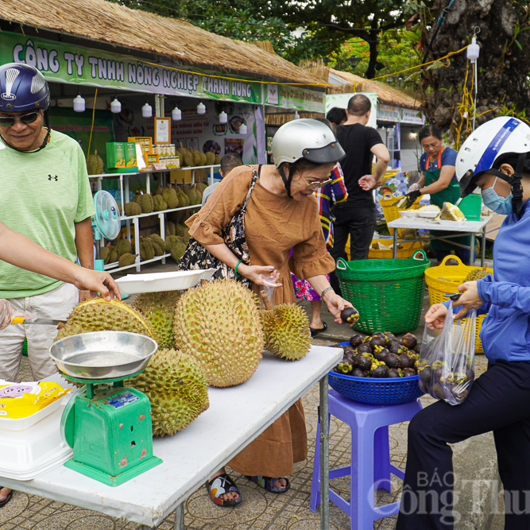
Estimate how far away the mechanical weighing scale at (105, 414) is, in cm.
139.6
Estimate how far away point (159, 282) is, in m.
1.918
